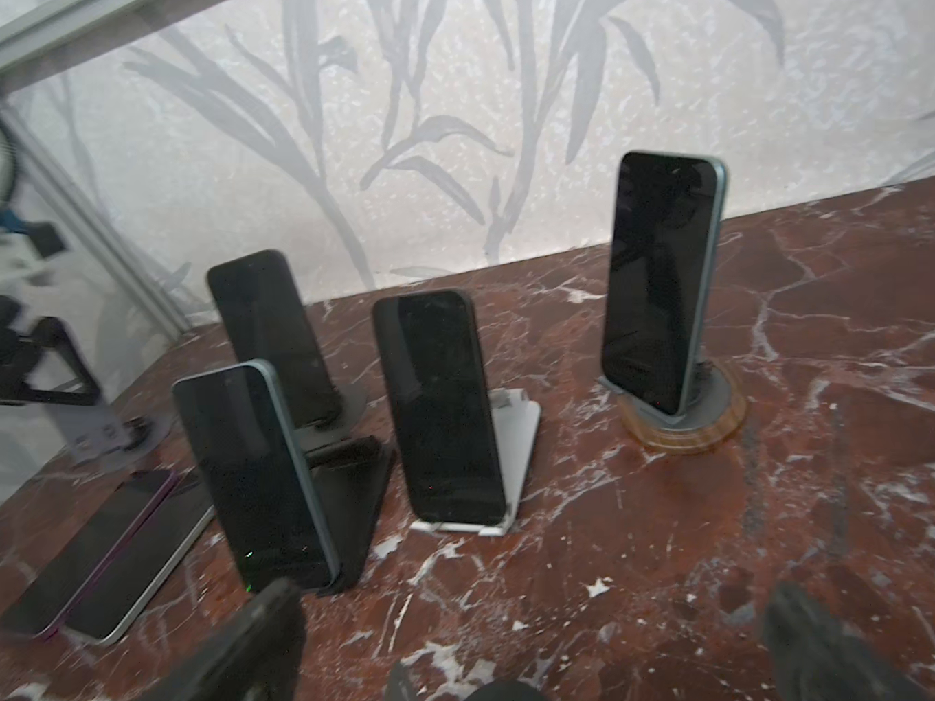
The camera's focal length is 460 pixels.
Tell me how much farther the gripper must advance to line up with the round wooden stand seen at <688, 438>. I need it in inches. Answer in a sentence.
Only counting the approach direction, the round wooden stand seen at <688, 438> is forward of the fingertip plane by 7.6 inches.
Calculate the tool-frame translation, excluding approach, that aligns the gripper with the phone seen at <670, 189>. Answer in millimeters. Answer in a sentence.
Aligning the claw with the phone seen at <670, 189> in gripper coordinates takes 83 millimeters to the right and 40 millimeters up.
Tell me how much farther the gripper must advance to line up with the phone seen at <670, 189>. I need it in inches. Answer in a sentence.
Measured along the approach axis, the fingertips are short of the phone seen at <670, 189> by 8.1 inches.
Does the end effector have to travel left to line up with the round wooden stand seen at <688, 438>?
No
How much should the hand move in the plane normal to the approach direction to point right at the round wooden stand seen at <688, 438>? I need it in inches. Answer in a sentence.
In the end effector's frame, pointing the fingers straight at the round wooden stand seen at <688, 438> calls for a shift of 4.5 inches to the right and 4.5 inches down.
